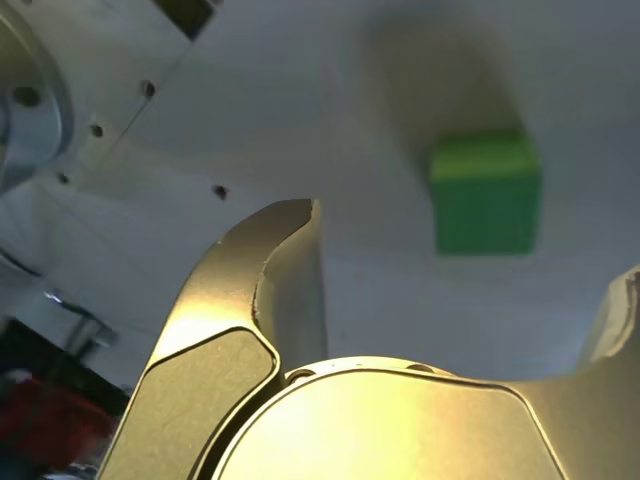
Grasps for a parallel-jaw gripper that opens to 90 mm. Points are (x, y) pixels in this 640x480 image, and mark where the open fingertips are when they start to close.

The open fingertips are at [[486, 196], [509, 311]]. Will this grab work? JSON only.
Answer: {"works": false, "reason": "finger_hits_object"}

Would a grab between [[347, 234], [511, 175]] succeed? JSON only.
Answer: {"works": false, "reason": "finger_hits_object"}

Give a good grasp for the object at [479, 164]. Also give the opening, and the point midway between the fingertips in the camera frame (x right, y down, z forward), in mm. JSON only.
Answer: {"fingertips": [[412, 186], [555, 177]], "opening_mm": 62, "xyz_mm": [76, -27, 181]}

